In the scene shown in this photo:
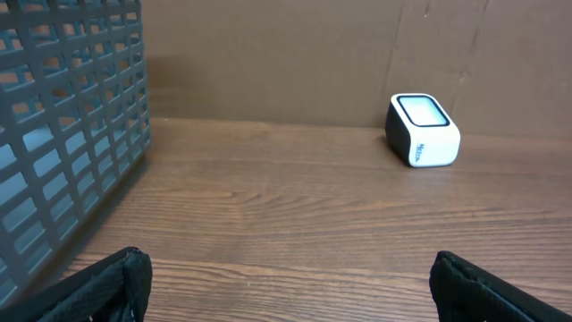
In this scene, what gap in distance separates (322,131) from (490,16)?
0.359 metres

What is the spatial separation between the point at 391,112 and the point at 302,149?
17.3cm

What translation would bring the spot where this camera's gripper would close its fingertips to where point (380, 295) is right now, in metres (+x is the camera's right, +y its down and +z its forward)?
(0.090, 0.094, 0.180)

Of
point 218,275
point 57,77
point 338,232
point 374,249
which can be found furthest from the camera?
point 338,232

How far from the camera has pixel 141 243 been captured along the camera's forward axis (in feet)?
1.051

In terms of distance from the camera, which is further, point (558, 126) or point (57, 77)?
point (558, 126)

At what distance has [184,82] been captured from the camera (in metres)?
0.619

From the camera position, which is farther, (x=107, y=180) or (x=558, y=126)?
(x=558, y=126)

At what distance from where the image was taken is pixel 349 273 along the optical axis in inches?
11.70

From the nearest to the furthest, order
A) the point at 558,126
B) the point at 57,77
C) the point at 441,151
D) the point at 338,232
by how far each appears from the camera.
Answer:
the point at 57,77, the point at 338,232, the point at 441,151, the point at 558,126

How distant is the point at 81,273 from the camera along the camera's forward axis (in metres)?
0.073

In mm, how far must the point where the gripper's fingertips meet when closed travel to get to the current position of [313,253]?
235

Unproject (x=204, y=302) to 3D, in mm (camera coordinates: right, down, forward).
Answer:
(-75, 129, 263)

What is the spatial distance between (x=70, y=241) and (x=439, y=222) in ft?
1.392

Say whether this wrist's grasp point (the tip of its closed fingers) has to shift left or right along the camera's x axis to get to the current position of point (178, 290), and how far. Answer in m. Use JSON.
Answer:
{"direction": "left", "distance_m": 0.102}

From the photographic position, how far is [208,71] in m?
0.603

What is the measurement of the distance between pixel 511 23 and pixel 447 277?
0.620 meters

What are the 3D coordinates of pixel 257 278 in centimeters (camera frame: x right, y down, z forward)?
(-2.9, 11.6, 28.7)

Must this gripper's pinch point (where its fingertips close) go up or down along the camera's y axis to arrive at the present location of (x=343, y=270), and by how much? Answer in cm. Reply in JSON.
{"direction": "down", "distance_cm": 7.9}

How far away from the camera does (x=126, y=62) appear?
341mm

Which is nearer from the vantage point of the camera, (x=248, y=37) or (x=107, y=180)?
(x=107, y=180)

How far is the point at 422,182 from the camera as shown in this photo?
44.6 centimetres

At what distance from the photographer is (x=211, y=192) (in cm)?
40.5

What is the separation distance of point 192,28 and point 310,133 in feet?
1.017

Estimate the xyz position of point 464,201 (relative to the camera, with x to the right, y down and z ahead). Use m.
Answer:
(0.251, 0.057, 0.408)

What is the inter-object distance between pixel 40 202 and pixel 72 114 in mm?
80

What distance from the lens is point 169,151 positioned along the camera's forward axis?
0.502 meters
